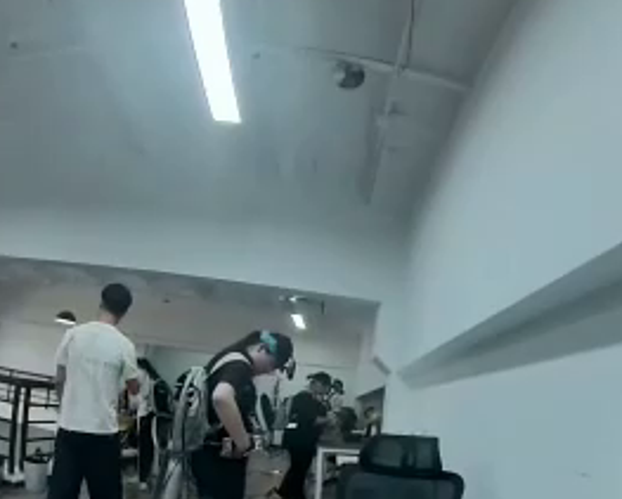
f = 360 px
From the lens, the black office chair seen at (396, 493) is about 109 cm away.
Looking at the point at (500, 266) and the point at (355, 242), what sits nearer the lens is the point at (500, 266).
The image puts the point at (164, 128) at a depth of 367 cm.
